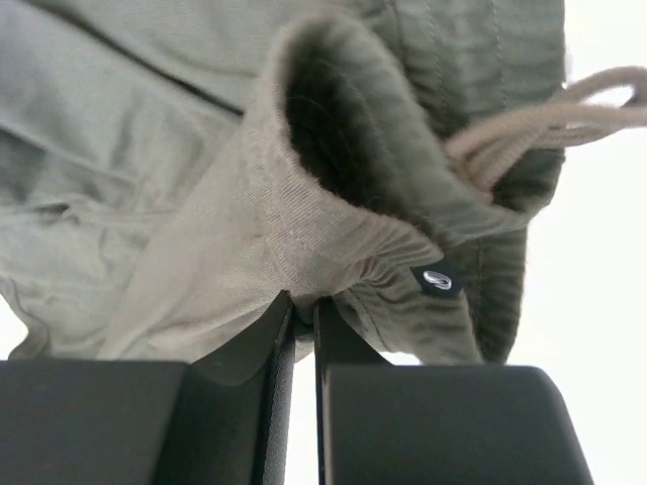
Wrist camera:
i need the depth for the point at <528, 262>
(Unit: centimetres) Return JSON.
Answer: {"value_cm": 15.9}
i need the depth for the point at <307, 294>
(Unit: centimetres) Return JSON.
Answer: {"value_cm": 12.9}
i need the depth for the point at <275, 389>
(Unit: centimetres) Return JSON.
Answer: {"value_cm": 7.5}
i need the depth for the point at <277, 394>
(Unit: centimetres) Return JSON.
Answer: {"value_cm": 7.9}
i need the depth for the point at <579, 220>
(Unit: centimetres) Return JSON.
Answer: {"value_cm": 14.3}
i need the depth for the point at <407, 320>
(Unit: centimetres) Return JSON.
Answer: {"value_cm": 15.1}
